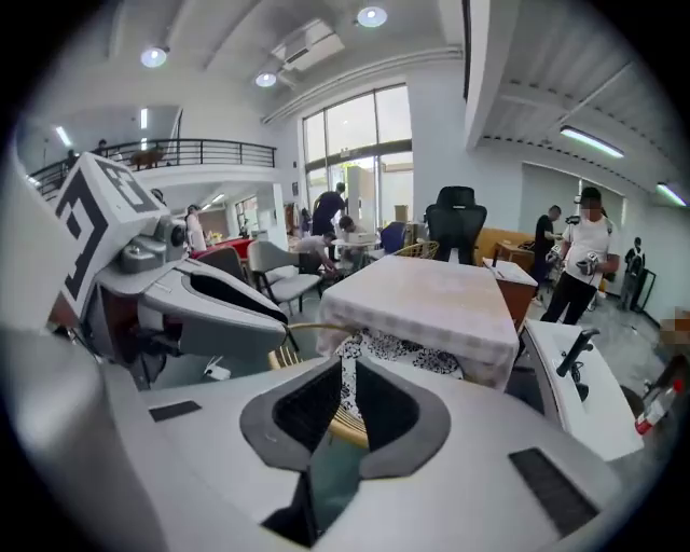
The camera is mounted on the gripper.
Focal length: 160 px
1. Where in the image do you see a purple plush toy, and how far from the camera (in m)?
No purple plush toy in view, so I can't say.
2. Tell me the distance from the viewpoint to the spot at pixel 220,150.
Roughly 3.22 meters from the viewpoint.
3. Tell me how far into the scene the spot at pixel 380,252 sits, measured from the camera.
Roughly 2.16 meters.
